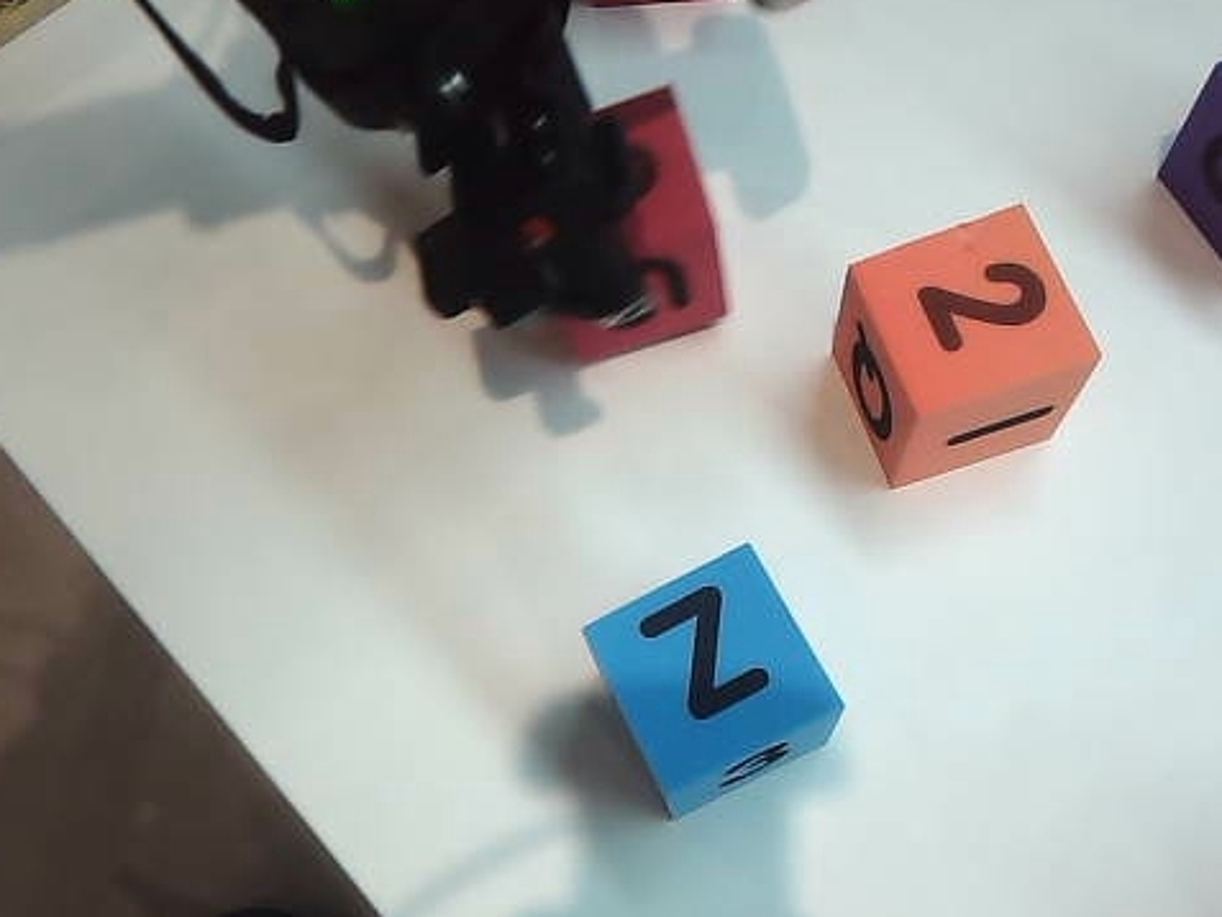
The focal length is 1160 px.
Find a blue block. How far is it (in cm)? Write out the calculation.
Location: (710, 672)
Edges: (628, 722), (802, 635)
Size in the image = sqrt((802 - 628)^2 + (722 - 635)^2) = 195 px
Real size: about 4.9 cm
Distance from the camera = focal length * real size / size in the image = 1160 * 4.9 / 195 = 29.1 cm
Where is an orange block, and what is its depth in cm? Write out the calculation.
Location: (967, 352)
Edges: (851, 390), (1072, 302)
Size in the image = sqrt((1072 - 851)^2 + (390 - 302)^2) = 238 px
Real size: about 6.5 cm
Distance from the camera = focal length * real size / size in the image = 1160 * 6.5 / 238 = 31.7 cm
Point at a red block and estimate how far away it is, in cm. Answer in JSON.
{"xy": [672, 226], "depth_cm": 33.0}
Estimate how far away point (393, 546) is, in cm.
37.2
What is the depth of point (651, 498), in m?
0.36
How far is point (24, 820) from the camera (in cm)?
113.7
